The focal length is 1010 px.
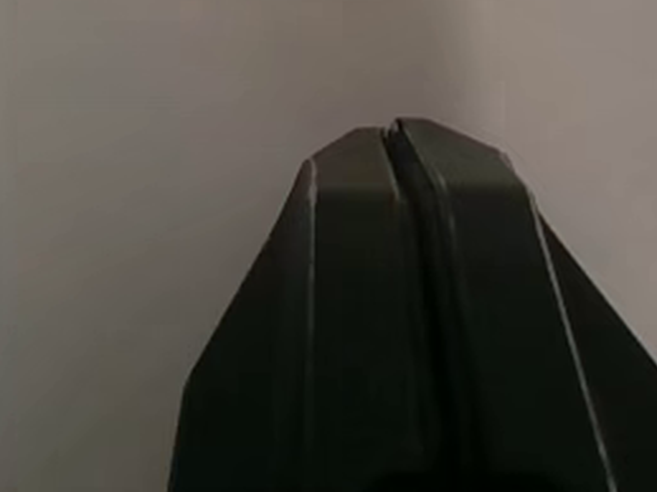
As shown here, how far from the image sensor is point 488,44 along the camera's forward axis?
0.108 m

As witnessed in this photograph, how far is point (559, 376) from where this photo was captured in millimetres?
62

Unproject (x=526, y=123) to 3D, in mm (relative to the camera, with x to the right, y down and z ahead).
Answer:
(21, -13, 107)

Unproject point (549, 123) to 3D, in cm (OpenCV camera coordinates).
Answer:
(2.4, -1.3, 10.7)

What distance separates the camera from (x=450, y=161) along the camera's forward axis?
0.254ft

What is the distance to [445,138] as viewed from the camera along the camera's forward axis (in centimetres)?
8.5

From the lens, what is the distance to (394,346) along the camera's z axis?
62mm

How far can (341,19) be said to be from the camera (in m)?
0.108

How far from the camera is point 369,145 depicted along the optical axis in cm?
8.4

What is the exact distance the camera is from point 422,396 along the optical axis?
0.201ft

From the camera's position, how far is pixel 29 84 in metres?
0.108

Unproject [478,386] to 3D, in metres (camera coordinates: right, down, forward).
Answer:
(0.009, 0.008, 0.060)
